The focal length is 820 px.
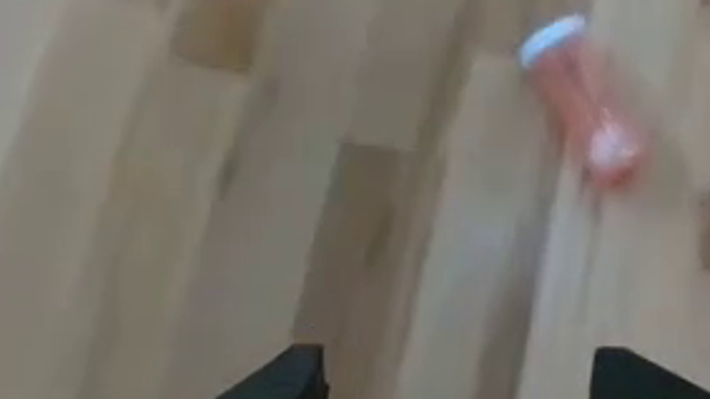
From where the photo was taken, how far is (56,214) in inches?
12.88

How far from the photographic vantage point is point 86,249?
0.321 metres

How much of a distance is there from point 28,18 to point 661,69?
26.5cm

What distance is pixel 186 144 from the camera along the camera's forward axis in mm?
332

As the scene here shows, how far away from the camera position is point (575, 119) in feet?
1.043

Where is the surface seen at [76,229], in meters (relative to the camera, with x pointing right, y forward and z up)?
(-0.109, 0.324, -0.012)

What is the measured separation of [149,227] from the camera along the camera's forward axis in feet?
1.056

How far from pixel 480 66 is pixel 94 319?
18.1cm

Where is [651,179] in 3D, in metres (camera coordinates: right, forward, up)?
(0.114, 0.308, 0.008)

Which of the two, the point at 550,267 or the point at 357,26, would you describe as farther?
the point at 357,26

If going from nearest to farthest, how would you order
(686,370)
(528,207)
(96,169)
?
(686,370), (528,207), (96,169)

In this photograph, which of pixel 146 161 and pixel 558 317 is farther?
pixel 146 161

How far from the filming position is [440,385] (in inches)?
11.48

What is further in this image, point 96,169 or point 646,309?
point 96,169

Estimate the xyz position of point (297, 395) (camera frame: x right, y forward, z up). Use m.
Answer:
(-0.006, 0.086, -0.021)

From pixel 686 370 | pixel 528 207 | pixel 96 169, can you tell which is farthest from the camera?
pixel 96 169

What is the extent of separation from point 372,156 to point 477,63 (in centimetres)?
5.8

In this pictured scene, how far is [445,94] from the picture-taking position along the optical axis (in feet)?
1.076

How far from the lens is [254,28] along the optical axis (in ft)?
1.134

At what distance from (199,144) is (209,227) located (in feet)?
0.115

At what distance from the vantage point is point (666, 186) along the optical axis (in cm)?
30.7

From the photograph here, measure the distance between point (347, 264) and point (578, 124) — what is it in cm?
10.6

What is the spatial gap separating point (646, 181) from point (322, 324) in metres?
0.135
